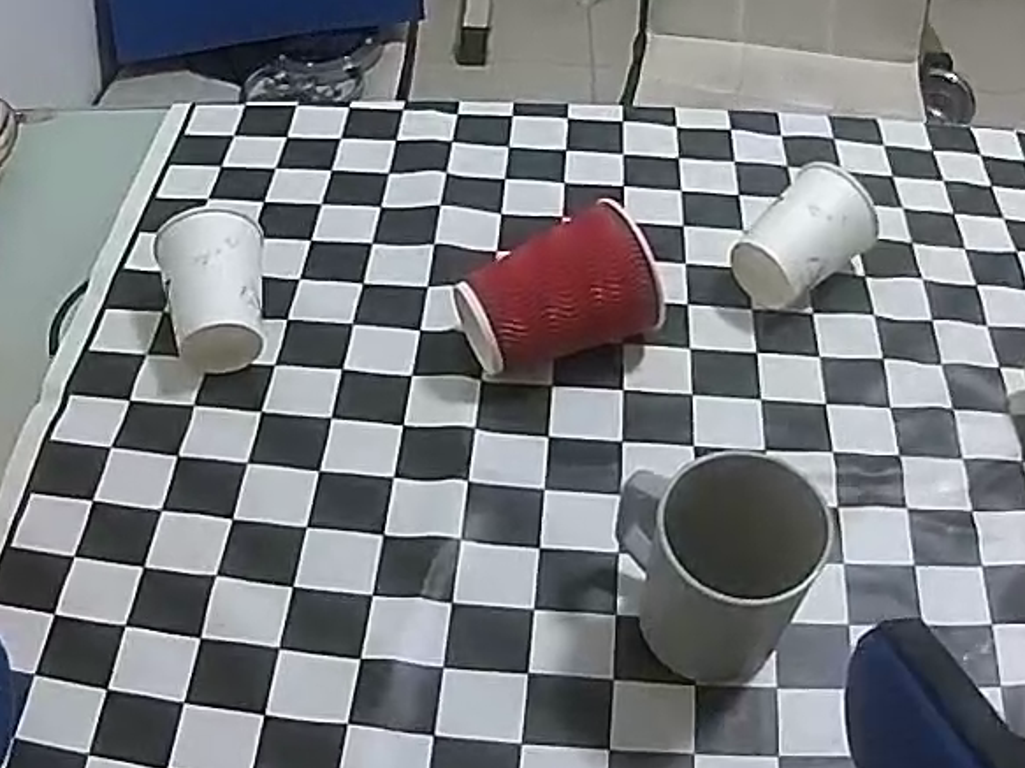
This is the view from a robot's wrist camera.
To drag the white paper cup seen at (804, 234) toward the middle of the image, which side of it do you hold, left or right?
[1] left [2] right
[1]
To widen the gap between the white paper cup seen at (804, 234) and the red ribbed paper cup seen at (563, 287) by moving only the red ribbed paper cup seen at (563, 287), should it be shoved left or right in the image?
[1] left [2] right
[1]
